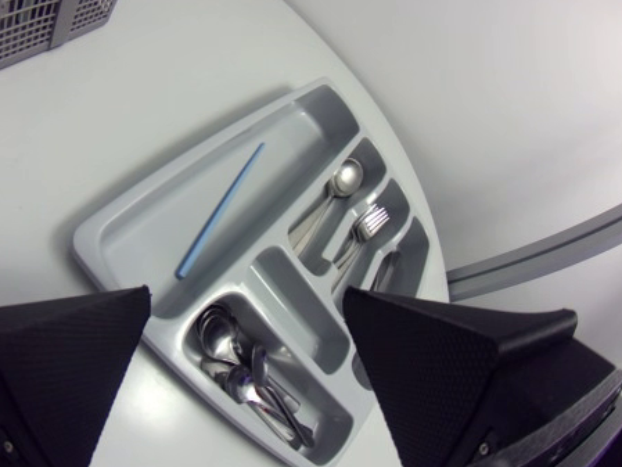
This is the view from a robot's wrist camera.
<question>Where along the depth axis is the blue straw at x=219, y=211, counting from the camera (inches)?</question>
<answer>10.1in.</answer>
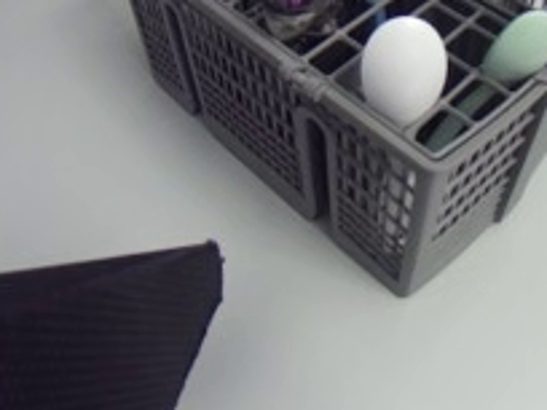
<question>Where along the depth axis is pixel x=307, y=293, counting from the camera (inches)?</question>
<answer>11.5in.</answer>
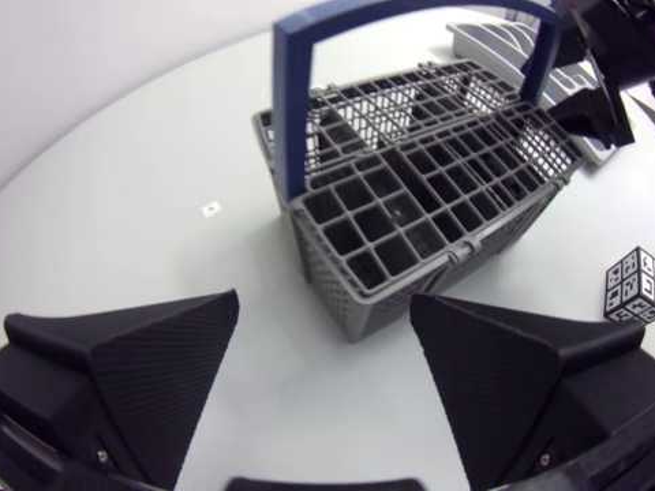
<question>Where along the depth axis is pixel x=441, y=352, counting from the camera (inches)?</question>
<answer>3.5in.</answer>
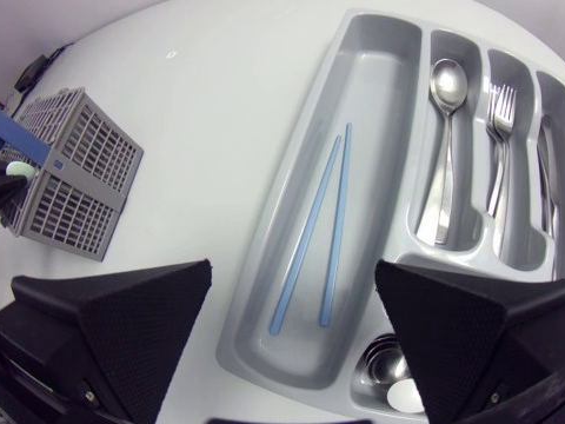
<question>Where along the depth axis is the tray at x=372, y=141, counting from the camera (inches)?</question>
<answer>9.0in.</answer>
